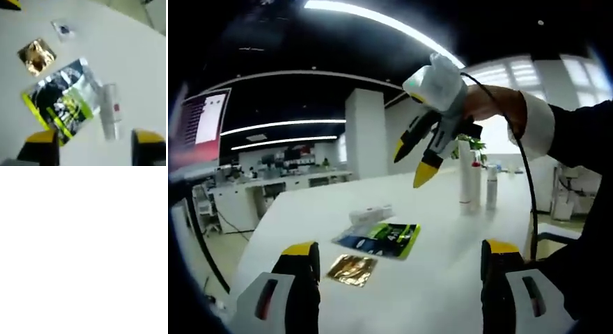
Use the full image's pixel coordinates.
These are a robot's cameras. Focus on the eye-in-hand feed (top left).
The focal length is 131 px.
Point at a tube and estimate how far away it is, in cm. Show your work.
Position in the image: (110, 110)
Opposite edges: (100, 113), (120, 110)
Span in the image = sqrt((120 - 100)^2 + (113 - 110)^2) = 20 px
Real span ≈ 4.2 cm
Distance = focal length * real span / span in the image = 131 * 4.2 / 20 = 27.5 cm
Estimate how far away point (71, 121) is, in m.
0.231
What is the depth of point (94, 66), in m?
0.306
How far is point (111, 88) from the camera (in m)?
0.274
